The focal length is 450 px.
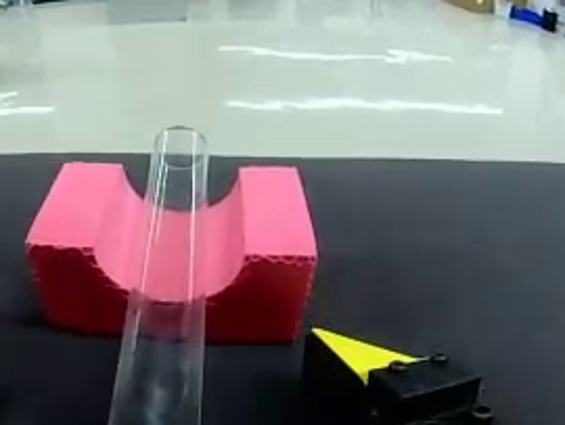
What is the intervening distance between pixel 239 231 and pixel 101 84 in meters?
2.509

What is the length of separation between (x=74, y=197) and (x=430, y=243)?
0.469ft

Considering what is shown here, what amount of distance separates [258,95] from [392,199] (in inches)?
88.19

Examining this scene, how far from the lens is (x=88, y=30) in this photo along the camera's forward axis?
3.205 m

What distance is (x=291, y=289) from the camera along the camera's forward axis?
0.401 feet

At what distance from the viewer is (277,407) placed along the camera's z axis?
118 millimetres

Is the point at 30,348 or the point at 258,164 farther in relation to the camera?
the point at 258,164

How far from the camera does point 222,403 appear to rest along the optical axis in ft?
0.384

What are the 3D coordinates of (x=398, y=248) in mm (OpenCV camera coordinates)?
(49, 15, 181)

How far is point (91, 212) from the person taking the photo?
118 mm

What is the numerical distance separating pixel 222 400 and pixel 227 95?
7.558 feet

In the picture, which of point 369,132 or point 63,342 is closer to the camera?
point 63,342

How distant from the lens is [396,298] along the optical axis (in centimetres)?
15.8

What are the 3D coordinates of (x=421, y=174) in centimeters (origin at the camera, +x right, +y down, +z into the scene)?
(7.6, -1.9, 23.1)

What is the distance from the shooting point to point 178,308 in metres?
0.114

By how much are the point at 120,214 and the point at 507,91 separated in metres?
3.469

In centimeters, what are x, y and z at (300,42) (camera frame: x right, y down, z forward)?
(17.6, -123.3, 311.4)

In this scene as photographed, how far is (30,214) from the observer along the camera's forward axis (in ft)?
0.556

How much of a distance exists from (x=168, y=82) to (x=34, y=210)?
2392 mm

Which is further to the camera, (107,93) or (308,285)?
(107,93)

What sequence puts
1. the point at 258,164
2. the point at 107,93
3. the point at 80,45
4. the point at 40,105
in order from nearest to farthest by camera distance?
the point at 258,164, the point at 40,105, the point at 107,93, the point at 80,45

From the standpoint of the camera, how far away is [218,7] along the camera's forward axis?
375.0cm

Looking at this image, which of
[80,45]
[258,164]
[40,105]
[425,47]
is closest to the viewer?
[258,164]
